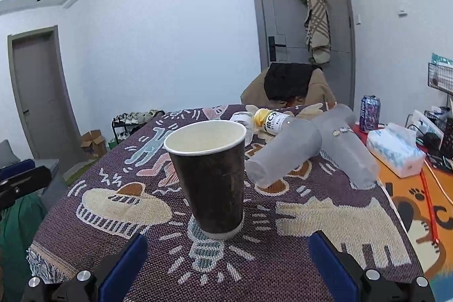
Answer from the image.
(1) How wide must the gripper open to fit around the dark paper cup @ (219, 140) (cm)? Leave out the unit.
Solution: 6.8
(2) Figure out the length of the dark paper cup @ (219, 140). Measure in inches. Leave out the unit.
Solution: 5.3
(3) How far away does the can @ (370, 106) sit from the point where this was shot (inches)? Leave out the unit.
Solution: 18.1
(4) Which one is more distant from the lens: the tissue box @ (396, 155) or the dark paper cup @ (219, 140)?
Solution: tissue box
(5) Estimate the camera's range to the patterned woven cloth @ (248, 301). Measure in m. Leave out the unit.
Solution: 0.181
